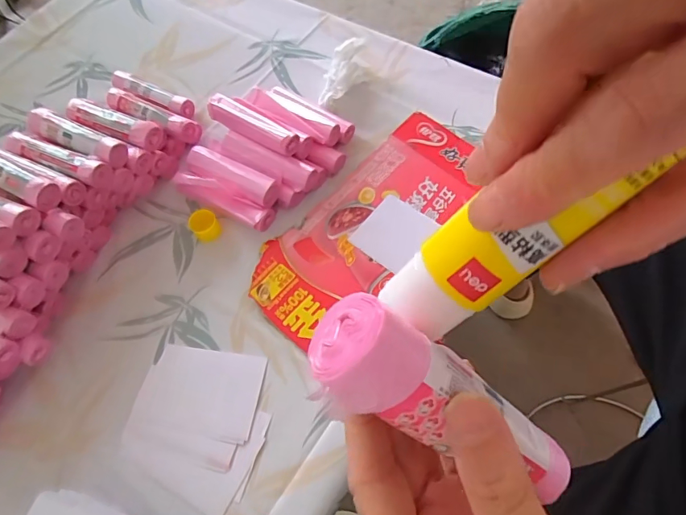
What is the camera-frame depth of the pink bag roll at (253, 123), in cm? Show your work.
Edges: (208, 102), (296, 150)
Actual span parallel to the image plane ≈ 11.6 cm
Span in the image = sqrt((296 - 208)^2 + (150 - 102)^2) = 100 px
Focal length ≈ 450 px
Distance = focal length * actual span / span in the image = 450 * 11.6 / 100 = 52.2 cm
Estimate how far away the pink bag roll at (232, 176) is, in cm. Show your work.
Edges: (188, 153), (277, 198)
Actual span parallel to the image plane ≈ 11.8 cm
Span in the image = sqrt((277 - 188)^2 + (198 - 153)^2) = 100 px
Distance = focal length * actual span / span in the image = 450 * 11.8 / 100 = 53.1 cm
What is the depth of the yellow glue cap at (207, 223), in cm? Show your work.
Edges: (204, 208), (204, 242)
Actual span parallel to the image plane ≈ 3.9 cm
Span in the image = 242 - 208 = 34 px
Distance = focal length * actual span / span in the image = 450 * 3.9 / 34 = 51.6 cm
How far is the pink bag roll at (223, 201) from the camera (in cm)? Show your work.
Edges: (175, 175), (271, 224)
Actual span parallel to the image plane ≈ 12.4 cm
Span in the image = sqrt((271 - 175)^2 + (224 - 175)^2) = 108 px
Distance = focal length * actual span / span in the image = 450 * 12.4 / 108 = 51.7 cm
